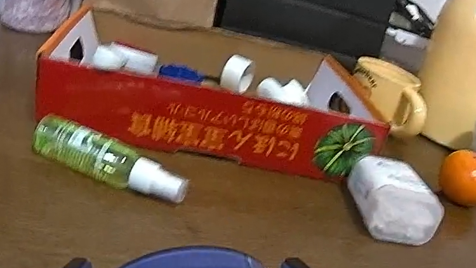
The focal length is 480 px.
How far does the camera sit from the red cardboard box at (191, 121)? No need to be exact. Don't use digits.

sixteen inches

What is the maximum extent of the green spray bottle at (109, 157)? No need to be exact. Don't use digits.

five inches

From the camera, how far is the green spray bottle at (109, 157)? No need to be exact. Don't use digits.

fourteen inches

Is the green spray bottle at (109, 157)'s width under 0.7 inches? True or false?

false

